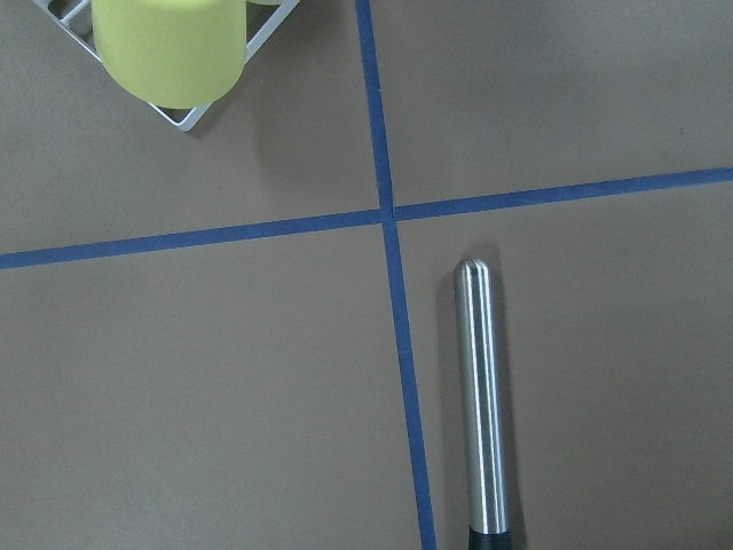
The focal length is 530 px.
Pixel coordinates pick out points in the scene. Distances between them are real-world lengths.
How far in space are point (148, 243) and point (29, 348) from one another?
0.108 metres

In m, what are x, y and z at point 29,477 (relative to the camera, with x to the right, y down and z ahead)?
(-0.229, 0.135, 0.359)

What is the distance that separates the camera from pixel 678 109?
361mm

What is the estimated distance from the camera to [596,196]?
0.361 meters

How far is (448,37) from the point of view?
0.361 metres

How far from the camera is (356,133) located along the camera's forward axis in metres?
0.361

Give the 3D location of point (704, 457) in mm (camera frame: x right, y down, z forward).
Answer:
(229, 122, 360)

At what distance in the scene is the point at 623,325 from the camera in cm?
36.0

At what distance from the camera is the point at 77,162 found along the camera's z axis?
360 millimetres

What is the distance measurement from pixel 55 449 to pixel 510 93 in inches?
15.38

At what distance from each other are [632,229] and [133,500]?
384 millimetres

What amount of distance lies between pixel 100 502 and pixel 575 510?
321 mm

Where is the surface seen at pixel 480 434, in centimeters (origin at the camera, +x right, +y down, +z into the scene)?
(7.3, 10.1, 34.3)

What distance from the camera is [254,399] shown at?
0.359m

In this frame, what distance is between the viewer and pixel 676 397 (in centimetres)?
36.0

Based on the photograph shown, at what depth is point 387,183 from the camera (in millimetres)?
361

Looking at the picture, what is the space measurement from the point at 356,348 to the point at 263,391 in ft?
0.225
